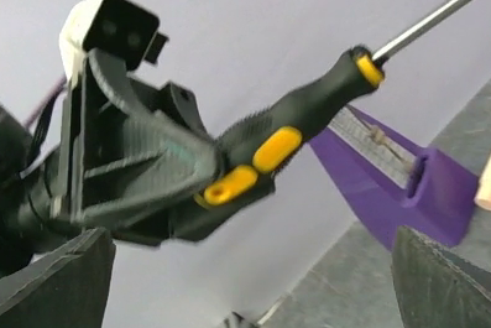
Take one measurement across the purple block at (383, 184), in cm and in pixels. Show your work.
Physical size ≈ 17.6 cm
Edges: (313, 150), (468, 226)
Size in pixels = sqrt((468 - 313)^2 + (226 - 150)^2) = 173 px
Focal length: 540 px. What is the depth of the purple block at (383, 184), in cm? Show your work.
Depth = focal length * physical size / size in pixels = 540 * 17.6 / 173 = 54.9 cm
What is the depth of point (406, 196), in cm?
54.3
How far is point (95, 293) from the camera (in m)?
0.13
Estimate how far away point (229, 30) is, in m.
0.67
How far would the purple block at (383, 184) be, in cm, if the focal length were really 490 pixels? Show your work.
Depth = focal length * physical size / size in pixels = 490 * 17.6 / 173 = 49.8 cm
